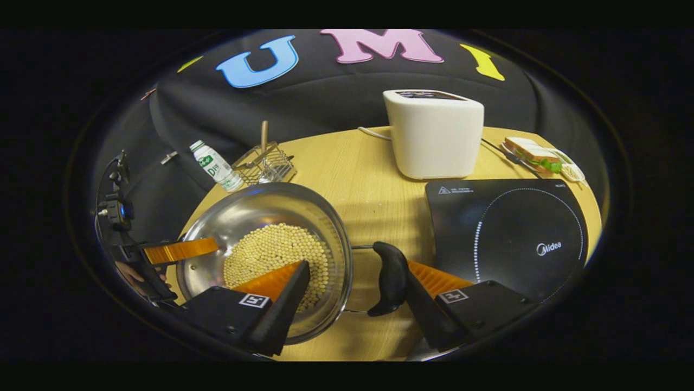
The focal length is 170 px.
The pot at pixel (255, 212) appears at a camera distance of 9 inches.
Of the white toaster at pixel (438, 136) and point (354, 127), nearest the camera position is the white toaster at pixel (438, 136).
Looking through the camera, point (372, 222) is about 9 inches away.
